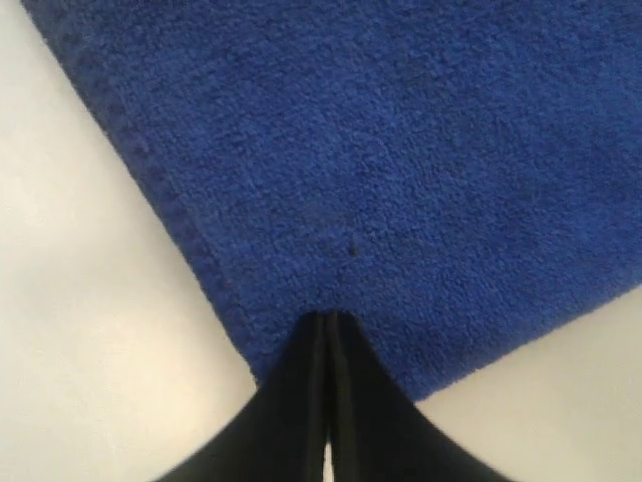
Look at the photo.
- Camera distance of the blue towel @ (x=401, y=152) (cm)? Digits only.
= 11.5
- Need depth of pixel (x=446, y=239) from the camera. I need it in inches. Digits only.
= 4.8
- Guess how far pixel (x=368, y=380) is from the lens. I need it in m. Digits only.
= 0.086
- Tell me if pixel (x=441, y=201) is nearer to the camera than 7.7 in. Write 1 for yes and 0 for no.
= 1
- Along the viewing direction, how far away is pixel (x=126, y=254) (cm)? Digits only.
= 11.8
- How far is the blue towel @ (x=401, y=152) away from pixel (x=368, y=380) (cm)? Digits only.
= 5.3
